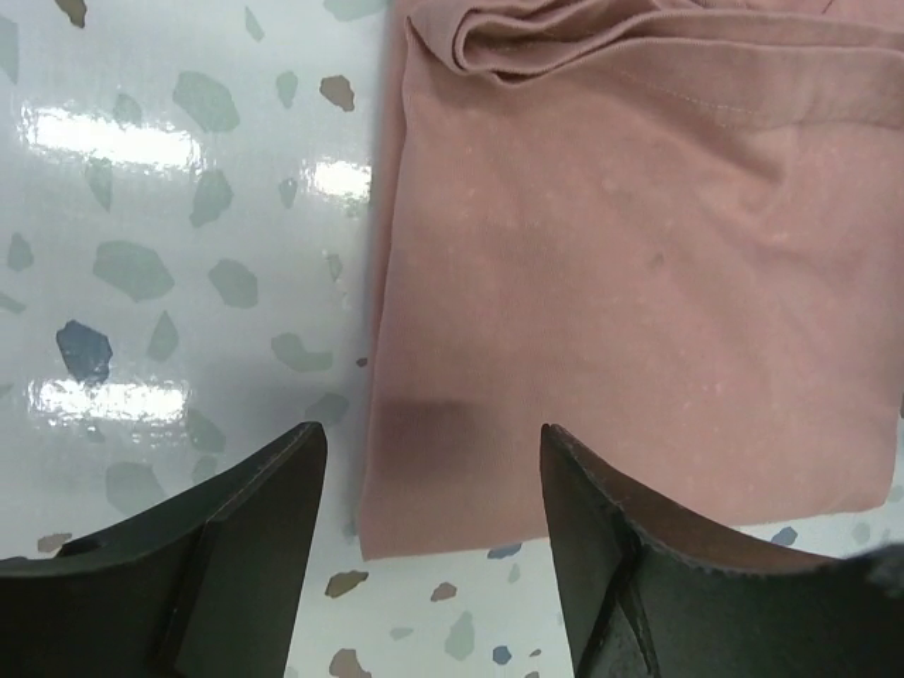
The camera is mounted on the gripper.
How far is the pink cloth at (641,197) laterally from where the fingertips are?
a) left: 6.9 centimeters b) right: 6.9 centimeters
b)
Give me the range from the camera to the pink cloth.
a) 18.4 centimeters b) 11.6 centimeters
a)
